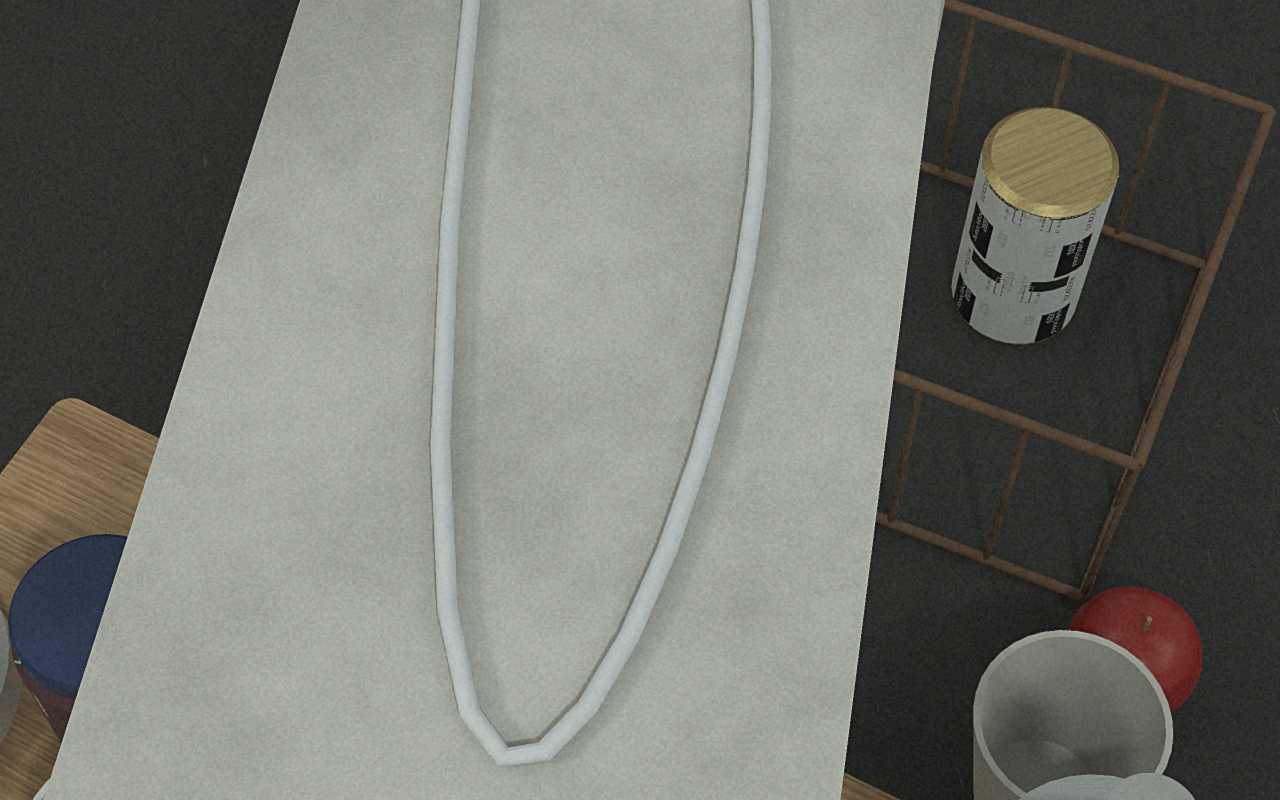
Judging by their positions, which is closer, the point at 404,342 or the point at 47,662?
the point at 404,342

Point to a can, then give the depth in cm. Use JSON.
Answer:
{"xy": [1033, 224], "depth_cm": 103.5}

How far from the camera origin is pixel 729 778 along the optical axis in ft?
1.404

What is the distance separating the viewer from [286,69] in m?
0.518

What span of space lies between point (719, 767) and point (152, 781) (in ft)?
0.367

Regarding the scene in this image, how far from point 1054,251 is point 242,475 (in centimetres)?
66.2

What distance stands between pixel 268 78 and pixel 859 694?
1.595 feet

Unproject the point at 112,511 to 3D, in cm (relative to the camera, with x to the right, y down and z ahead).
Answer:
(-26.3, 5.6, 107.8)

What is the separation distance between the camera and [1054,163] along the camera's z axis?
103.9 centimetres

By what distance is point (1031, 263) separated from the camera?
41.80 inches

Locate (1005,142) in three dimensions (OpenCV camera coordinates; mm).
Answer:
(176, -124, 1045)

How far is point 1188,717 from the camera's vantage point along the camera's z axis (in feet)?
3.365

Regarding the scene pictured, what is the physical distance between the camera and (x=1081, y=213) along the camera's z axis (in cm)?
102.9

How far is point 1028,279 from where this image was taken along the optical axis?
1.074 m

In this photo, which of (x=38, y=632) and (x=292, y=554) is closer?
(x=292, y=554)

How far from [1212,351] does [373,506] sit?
2.494 feet

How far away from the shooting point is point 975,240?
107.9 centimetres

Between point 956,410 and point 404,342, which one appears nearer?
point 404,342
